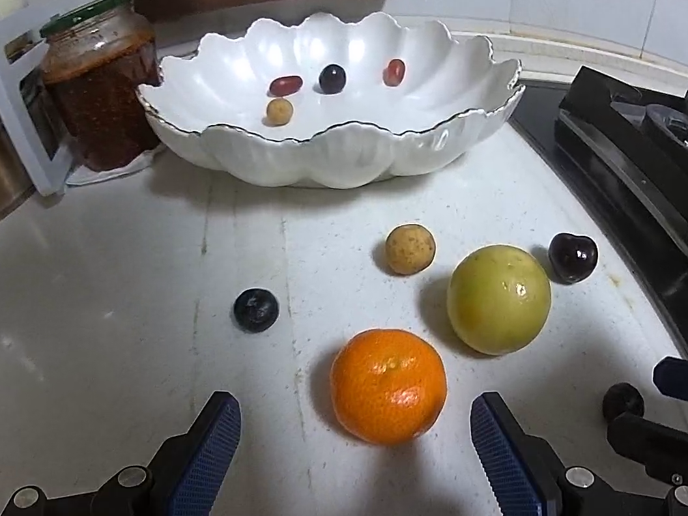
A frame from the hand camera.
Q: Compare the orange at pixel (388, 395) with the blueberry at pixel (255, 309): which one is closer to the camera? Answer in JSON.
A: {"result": "orange"}
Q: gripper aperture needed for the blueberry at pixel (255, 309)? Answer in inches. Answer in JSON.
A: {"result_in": 0.9}
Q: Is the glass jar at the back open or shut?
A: The jar is shut with its lid on.
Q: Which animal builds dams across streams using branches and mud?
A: The beaver
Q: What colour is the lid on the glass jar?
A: The jar's lid is green.
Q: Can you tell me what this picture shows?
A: A gripper reaches toward fruit scattered on a pale kitchen counter, with a scalloped bowl holding a few more small fruits behind them and a glass jar to the left.
